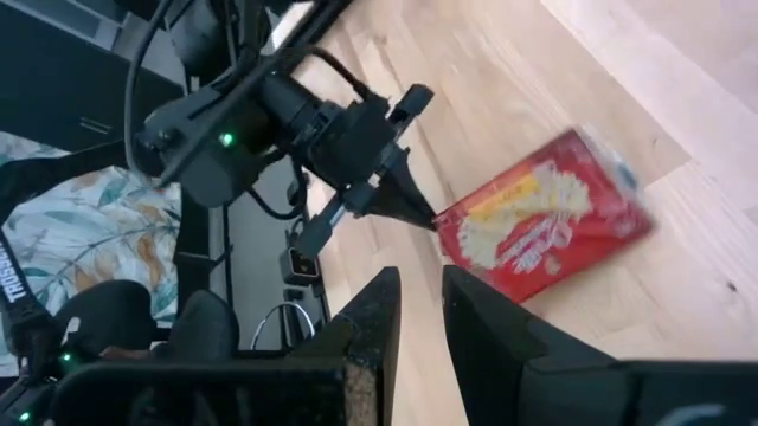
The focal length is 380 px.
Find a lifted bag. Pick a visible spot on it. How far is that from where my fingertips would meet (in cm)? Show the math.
Where the fingertips would meet: pixel (417, 281), depth ≈ 10.9 cm
Lifted bag: pixel (545, 225), depth ≈ 31.3 cm
Ahead = object depth - fingertip depth = 31.3 - 10.9 = 20.4 cm
Right of the fingertips ≈ 12.4 cm
Down from the fingertips ≈ -1.1 cm
Straight-line distance = √(ahead² + right² + down²) = √(20.4² + 12.4² + (-1.1)²) = 23.9 cm
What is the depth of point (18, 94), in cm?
224.3
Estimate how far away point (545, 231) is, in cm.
31.3
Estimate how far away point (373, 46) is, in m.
0.60
